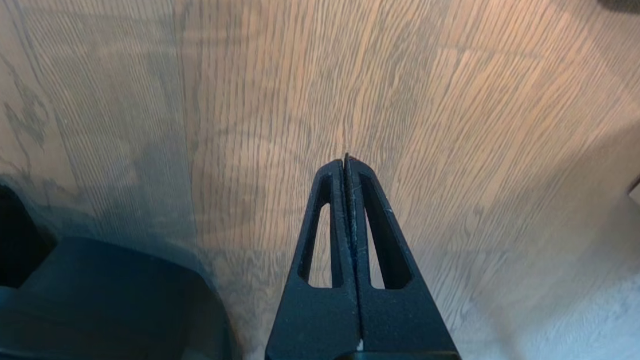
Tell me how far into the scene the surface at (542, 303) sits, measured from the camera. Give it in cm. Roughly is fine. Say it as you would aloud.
seventy-four centimetres
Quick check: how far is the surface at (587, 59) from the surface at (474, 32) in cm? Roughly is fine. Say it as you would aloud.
fifteen centimetres
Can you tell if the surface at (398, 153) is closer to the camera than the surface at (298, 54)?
no
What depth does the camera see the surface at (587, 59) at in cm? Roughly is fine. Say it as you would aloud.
forty-two centimetres
